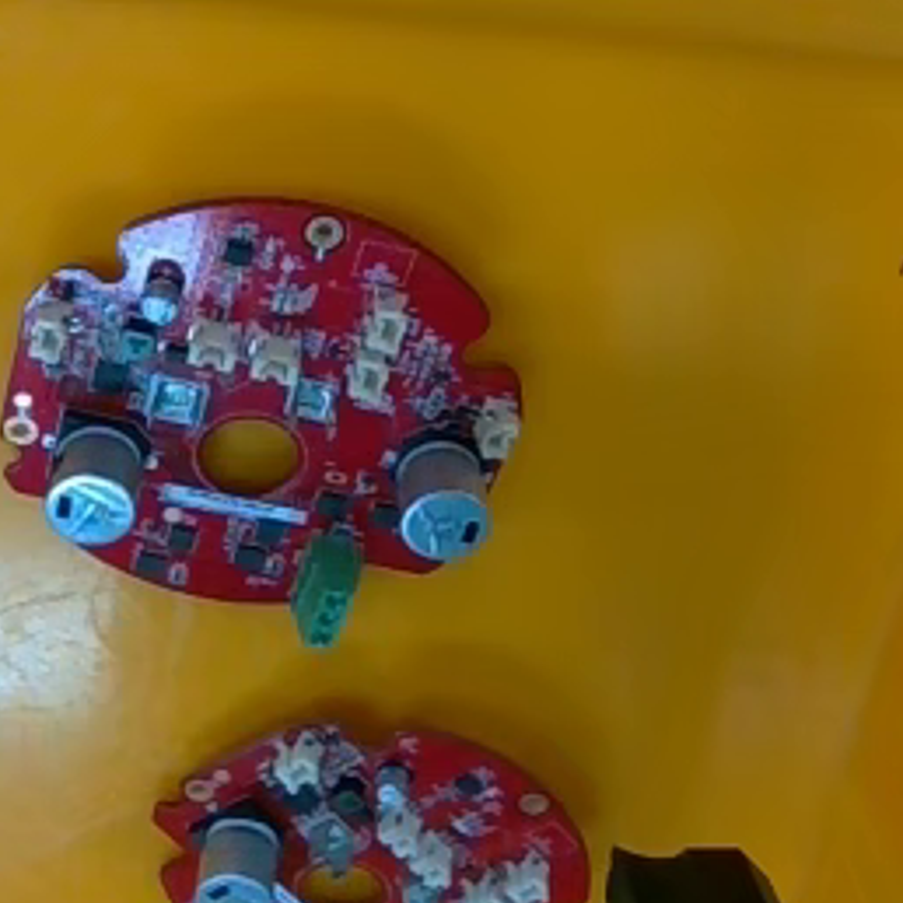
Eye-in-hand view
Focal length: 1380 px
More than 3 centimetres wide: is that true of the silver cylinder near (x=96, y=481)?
no
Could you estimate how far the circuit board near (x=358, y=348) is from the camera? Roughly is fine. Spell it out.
twenty-four centimetres
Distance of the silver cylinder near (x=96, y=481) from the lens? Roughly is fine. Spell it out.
twenty-four centimetres
